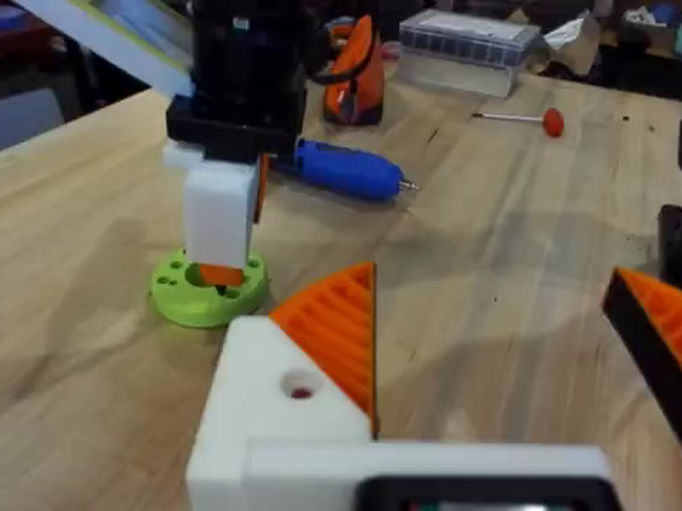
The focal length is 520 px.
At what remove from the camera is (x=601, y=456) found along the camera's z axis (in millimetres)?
100

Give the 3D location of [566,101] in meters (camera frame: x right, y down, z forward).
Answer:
(0.356, -0.243, 0.803)

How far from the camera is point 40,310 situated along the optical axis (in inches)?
15.91

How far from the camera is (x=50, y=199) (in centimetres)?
53.0

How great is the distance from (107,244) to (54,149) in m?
0.22

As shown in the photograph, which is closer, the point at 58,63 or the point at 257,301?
the point at 257,301

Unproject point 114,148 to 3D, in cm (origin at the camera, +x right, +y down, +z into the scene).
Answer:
(-26.5, -12.6, 62.2)

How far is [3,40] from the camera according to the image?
1323 mm

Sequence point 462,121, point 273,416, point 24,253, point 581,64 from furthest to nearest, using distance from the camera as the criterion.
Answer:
point 581,64 > point 462,121 > point 24,253 > point 273,416

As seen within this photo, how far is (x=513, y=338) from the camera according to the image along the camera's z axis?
389 millimetres

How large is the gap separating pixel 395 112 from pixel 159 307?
0.47 m

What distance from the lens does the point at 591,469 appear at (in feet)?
0.32

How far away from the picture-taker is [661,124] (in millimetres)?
742

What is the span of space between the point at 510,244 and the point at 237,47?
327mm

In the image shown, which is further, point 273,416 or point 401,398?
point 401,398

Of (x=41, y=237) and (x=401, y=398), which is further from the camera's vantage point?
(x=41, y=237)

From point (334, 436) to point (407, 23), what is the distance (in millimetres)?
807

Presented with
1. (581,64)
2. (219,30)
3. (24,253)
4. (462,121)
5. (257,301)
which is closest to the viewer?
(219,30)

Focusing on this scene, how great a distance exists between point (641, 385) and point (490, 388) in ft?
0.36

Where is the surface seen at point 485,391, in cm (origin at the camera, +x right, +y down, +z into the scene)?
(9.9, 9.3, 35.0)

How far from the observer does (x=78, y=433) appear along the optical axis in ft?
1.05

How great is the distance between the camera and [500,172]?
603mm

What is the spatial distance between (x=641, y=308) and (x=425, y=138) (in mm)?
535
